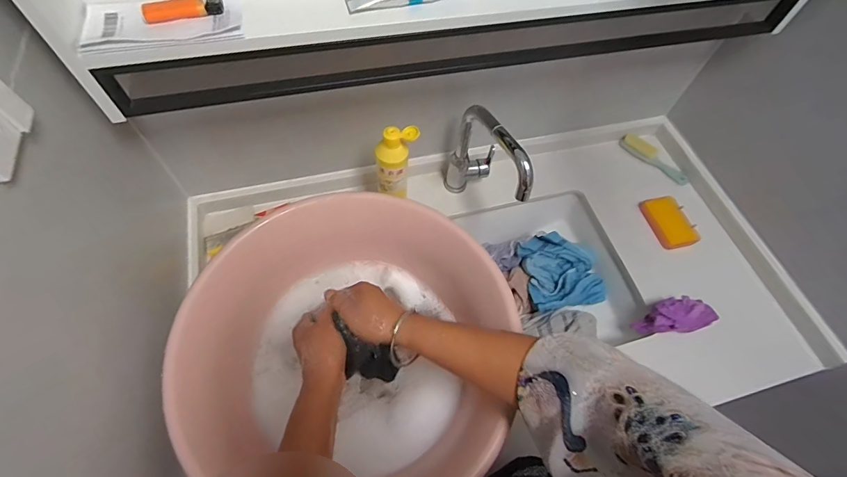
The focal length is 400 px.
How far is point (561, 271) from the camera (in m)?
0.80
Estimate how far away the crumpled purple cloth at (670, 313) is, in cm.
69.6
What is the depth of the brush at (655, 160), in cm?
88.7
